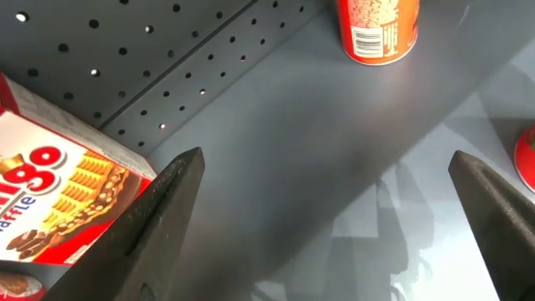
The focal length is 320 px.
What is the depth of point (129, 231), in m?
0.083
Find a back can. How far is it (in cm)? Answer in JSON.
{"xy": [377, 27], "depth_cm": 23.8}
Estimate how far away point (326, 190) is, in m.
0.249
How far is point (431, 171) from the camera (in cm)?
23.6
